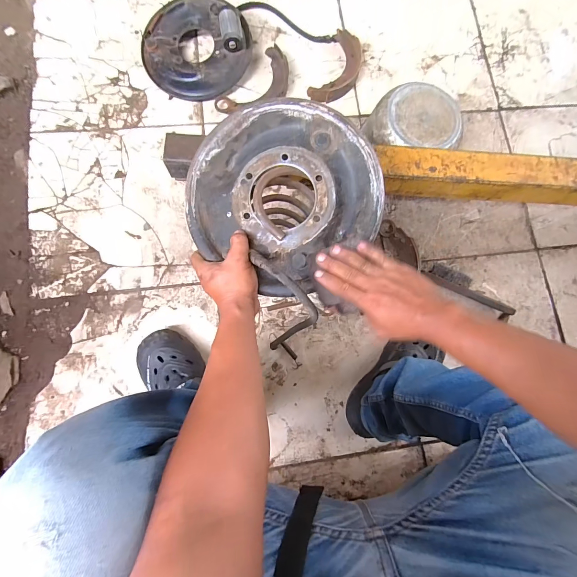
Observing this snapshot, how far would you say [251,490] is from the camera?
25.0 cm

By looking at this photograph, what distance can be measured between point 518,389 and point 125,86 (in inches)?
38.51

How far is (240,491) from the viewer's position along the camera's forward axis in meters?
0.242

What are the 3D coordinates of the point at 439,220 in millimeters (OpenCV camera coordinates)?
(381, -170, 783)

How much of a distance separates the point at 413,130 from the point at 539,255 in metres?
0.465

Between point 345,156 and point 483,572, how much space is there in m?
0.479

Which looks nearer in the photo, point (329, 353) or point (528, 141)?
point (329, 353)

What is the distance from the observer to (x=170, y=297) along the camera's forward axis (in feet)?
2.273

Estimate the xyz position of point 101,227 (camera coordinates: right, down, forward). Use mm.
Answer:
(-425, -139, 706)

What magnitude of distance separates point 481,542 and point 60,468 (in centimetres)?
36.5

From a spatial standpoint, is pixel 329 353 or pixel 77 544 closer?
pixel 77 544

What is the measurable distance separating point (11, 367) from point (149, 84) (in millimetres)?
711

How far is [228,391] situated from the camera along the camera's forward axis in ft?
0.991

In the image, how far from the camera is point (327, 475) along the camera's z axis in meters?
0.650

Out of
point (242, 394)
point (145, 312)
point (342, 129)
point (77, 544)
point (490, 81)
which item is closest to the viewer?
point (77, 544)

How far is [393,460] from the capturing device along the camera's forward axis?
665 millimetres

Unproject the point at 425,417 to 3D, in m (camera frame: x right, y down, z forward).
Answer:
(0.214, 0.202, 0.489)

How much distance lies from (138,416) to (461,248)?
77.8 centimetres

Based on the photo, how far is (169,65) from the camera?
0.753m

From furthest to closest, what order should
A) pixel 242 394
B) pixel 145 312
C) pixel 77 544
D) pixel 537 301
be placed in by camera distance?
1. pixel 537 301
2. pixel 145 312
3. pixel 242 394
4. pixel 77 544

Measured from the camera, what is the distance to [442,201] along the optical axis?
0.801 m

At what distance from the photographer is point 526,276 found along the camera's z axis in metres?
0.777

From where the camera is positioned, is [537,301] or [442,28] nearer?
[537,301]
